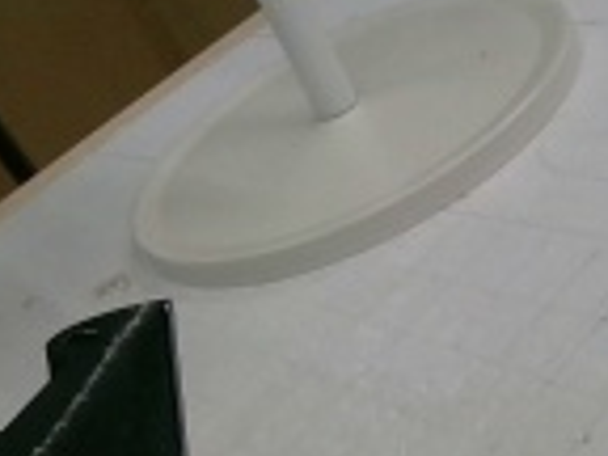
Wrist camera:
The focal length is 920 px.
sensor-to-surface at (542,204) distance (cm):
29.2
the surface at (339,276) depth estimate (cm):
31.8
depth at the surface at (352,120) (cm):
39.5
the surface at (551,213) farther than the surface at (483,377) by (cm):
4.9
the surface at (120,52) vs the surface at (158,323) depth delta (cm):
187.4
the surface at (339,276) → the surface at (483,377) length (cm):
9.0
